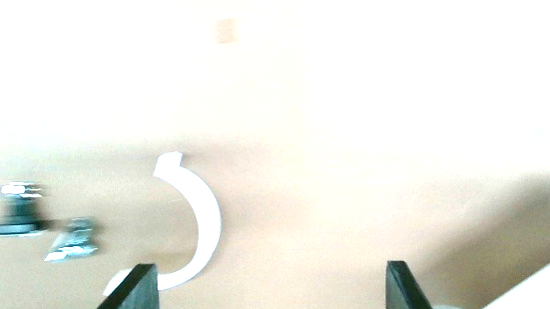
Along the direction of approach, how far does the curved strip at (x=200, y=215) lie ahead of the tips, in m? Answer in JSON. {"result_m": 0.327}
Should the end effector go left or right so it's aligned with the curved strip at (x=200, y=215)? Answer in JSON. {"result": "left"}
